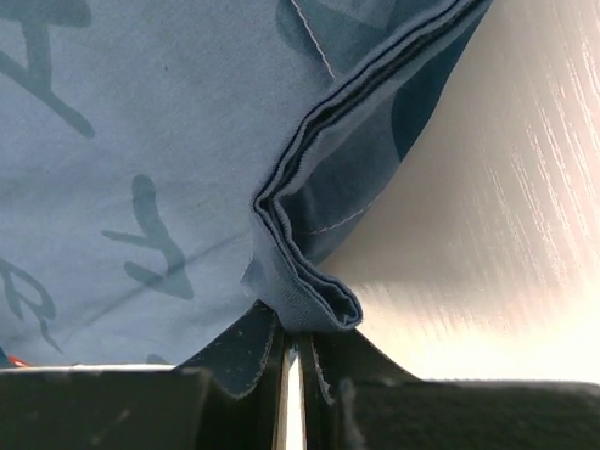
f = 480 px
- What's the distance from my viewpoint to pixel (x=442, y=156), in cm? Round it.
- about 10 centimetres
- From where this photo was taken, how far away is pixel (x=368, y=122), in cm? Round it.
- about 11 centimetres
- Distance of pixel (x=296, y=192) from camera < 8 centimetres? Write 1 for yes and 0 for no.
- 0
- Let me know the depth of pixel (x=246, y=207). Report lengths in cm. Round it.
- about 14 centimetres
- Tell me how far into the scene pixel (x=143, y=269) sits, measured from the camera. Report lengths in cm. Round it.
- about 19 centimetres
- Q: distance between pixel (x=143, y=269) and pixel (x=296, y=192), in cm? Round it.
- about 10 centimetres
